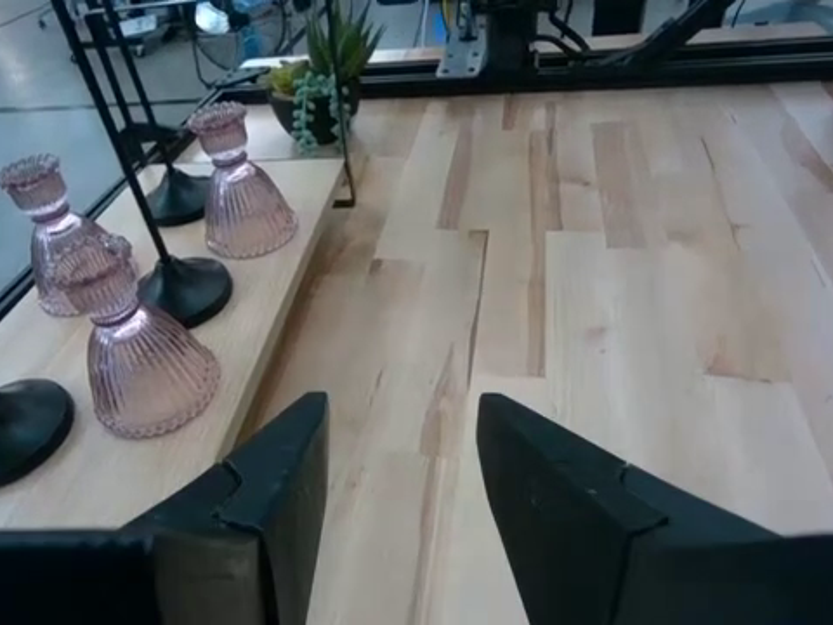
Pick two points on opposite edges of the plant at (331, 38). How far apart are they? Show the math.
True size ≈ 7.3 cm
Opposite edges: (307, 33), (374, 48)
Size in pixels = sqrt((374 - 307)^2 + (48 - 33)^2) = 69 px
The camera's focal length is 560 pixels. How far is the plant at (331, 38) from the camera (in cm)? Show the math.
Distance from the camera = focal length * true size / size in pixels = 560 * 7.3 / 69 = 59.2 cm
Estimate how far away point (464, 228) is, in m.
0.464
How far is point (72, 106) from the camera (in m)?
3.331
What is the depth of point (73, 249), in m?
0.250
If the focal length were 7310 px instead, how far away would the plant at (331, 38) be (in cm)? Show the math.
Distance from the camera = focal length * true size / size in pixels = 7310 * 7.3 / 69 = 773.4 cm
